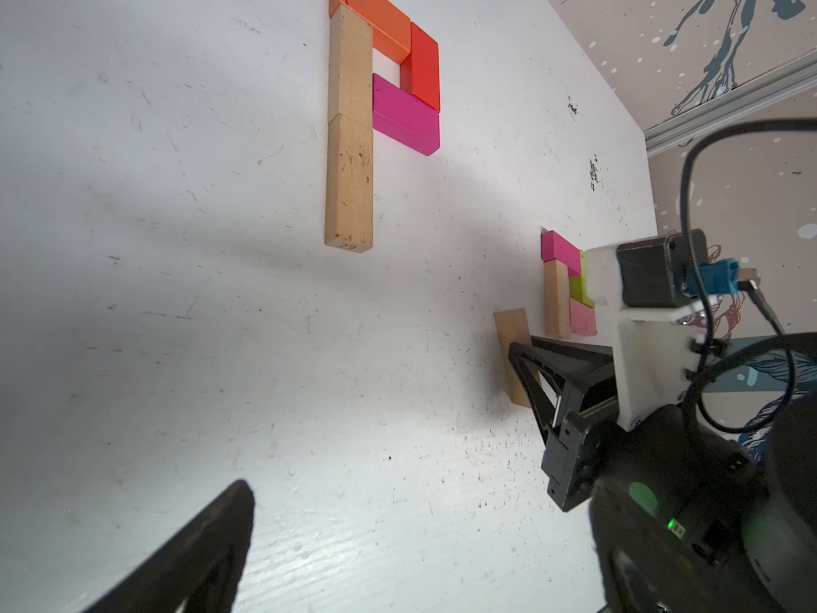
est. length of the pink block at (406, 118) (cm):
5.6
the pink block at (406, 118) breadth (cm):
3.4
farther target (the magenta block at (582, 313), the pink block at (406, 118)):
magenta block
